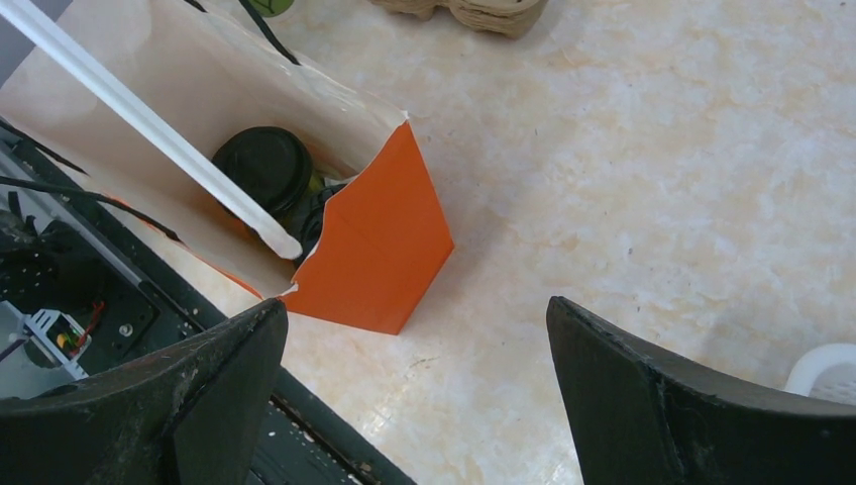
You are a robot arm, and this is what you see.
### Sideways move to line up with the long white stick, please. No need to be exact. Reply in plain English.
Probably 14cm to the left.

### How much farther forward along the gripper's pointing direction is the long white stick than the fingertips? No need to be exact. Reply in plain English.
Looks like 9cm.

